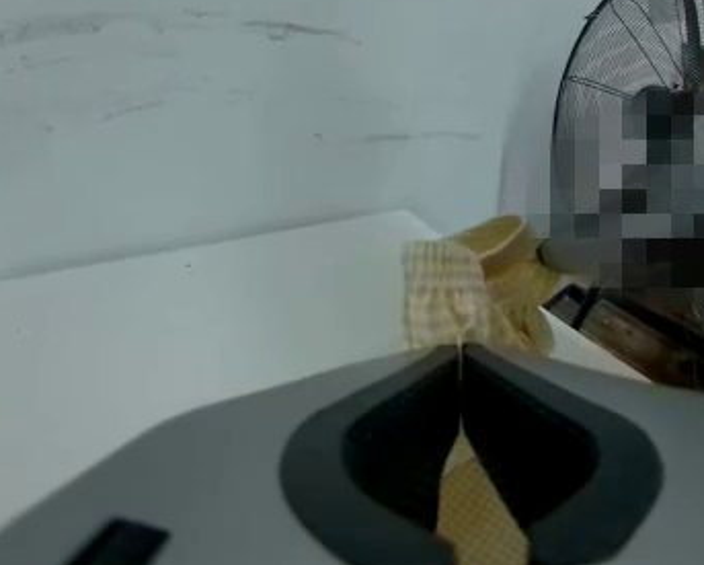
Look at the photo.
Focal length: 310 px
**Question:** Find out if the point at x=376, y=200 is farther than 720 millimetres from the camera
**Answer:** no

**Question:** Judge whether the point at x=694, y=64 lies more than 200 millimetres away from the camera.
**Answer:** yes

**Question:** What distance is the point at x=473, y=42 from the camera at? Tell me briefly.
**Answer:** It's 433 millimetres away.

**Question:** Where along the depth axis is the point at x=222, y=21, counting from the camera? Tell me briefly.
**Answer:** It's about 300 millimetres away.

